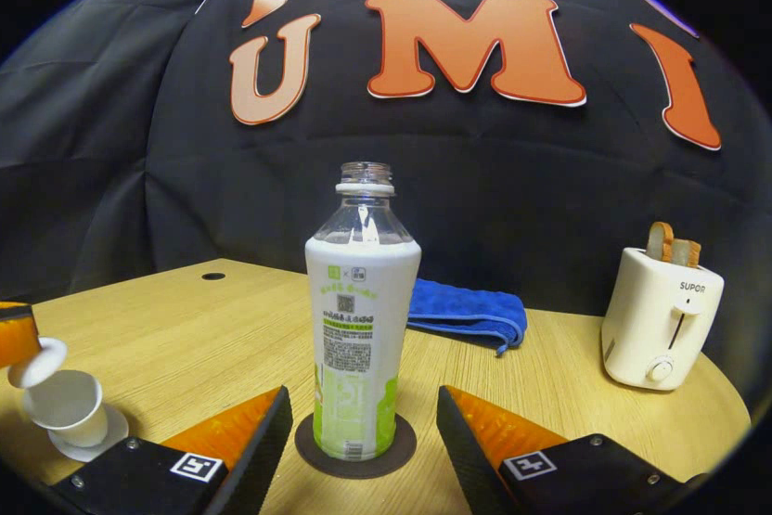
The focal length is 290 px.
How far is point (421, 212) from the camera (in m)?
0.440
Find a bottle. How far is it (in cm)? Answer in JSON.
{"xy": [360, 251], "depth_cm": 11.9}
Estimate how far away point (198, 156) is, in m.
0.596
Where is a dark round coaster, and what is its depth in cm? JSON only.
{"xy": [389, 461], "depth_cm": 15.8}
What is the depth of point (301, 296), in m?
0.477
